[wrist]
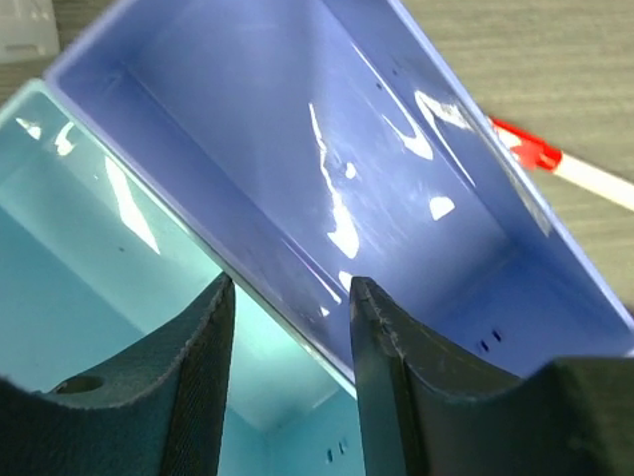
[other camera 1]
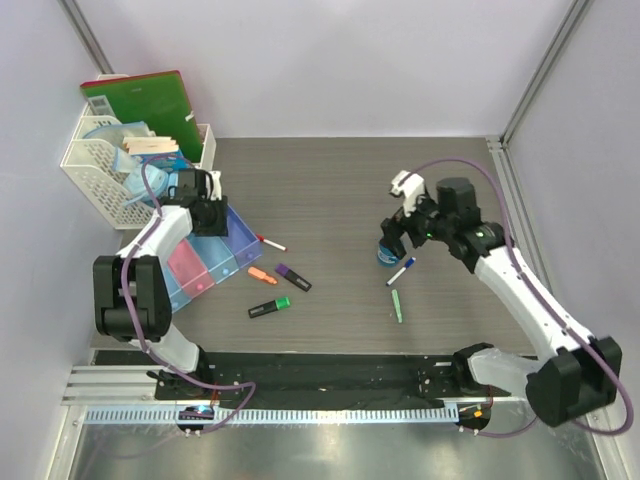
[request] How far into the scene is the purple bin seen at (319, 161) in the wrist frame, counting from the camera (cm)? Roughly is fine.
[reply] Approximately 19 cm.
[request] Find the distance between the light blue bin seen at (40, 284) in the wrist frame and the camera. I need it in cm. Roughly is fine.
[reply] The light blue bin seen at (40, 284) in the wrist frame sits about 18 cm away.
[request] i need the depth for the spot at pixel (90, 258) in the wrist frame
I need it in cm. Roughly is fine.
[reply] It's about 20 cm away.
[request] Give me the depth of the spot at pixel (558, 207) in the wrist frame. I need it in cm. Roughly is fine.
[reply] Depth: 22 cm.
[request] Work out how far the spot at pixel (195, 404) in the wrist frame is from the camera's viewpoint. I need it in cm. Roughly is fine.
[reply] About 9 cm.
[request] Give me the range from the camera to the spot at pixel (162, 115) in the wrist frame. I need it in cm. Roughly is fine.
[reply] Its depth is about 18 cm.
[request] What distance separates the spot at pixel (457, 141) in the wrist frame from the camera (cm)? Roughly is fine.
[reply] It's 18 cm away.
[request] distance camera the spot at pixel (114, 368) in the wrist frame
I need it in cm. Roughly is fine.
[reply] Its depth is about 8 cm.
